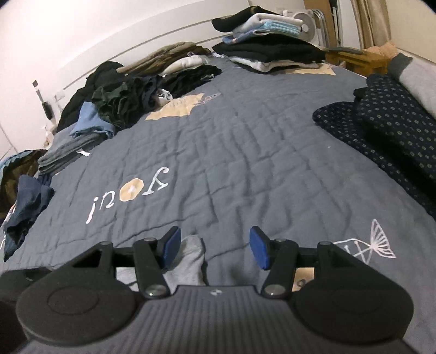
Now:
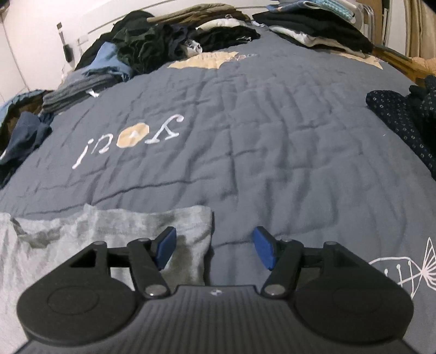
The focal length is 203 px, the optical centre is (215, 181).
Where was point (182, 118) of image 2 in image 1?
[167, 169]
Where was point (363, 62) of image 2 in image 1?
[317, 74]
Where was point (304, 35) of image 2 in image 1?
[259, 63]
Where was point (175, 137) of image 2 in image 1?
[165, 186]
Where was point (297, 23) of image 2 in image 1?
[251, 52]
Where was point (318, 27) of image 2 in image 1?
[270, 53]
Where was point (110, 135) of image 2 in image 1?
[112, 192]
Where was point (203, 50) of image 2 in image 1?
[173, 97]
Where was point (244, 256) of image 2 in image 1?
[228, 262]
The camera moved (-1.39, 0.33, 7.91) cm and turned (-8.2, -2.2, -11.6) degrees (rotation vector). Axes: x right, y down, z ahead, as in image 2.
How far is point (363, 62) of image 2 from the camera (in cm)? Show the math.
In image 1: (317, 74)
Lens distortion: too large to triangulate
Estimated depth ≈ 42.6 cm
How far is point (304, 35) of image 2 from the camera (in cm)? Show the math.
In image 1: (259, 63)
Lens distortion: too large to triangulate
Estimated depth ≈ 50.1 cm
